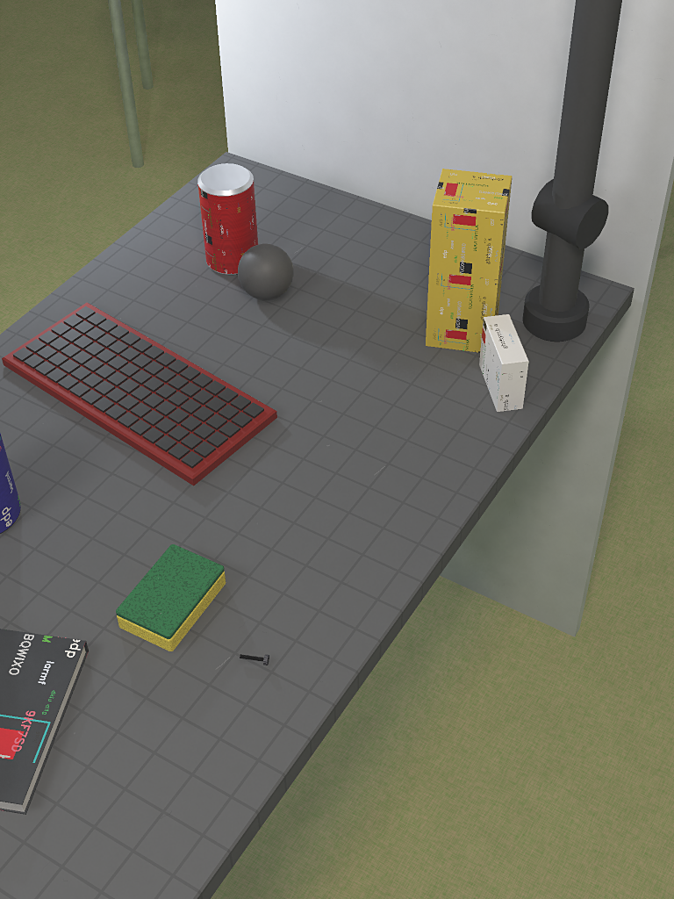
Give the depth of the box @ (503, 363) relative to the camera. Give it in meters. No need to be exact. Digits only. -> 1.3
Range to the keyboard @ (140, 391)? Give it in meters. No need to be exact. Digits only. -> 1.4
I'd like to know the distance between the surface at (219, 252) and the ball @ (265, 271). Give it in meters. No need to be exact. Digits only. -> 0.1
When you look at this photo, can you tell me which of the two, the sponge @ (171, 597) or the ball @ (265, 271), is positioned farther away from the camera that took it? -> ball
